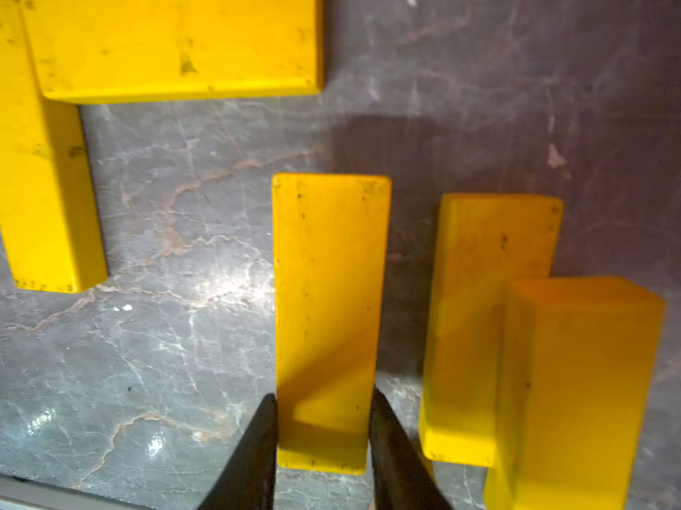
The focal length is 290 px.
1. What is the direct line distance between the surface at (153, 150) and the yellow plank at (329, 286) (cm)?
My estimate is 8 centimetres.
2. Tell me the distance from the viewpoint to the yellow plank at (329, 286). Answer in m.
Depth: 0.08 metres.
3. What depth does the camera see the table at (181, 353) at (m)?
Estimated at 0.12 metres.
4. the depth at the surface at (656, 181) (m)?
Roughly 0.09 metres from the viewpoint.
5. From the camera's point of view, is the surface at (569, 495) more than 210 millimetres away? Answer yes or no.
no
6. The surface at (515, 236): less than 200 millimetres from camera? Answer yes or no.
yes
